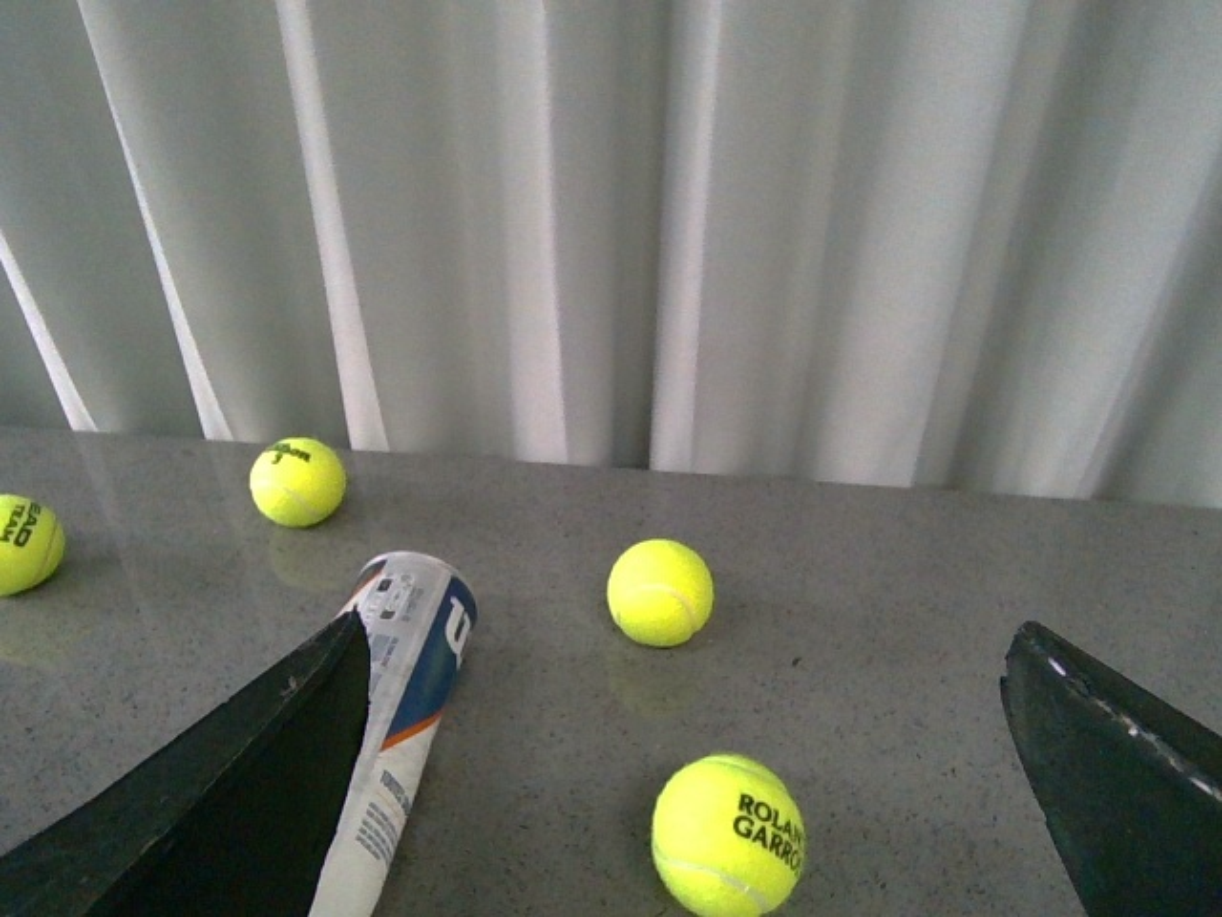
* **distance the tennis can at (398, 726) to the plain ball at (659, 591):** 0.167 m.
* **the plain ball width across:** 0.067 m.
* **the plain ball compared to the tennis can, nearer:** The tennis can.
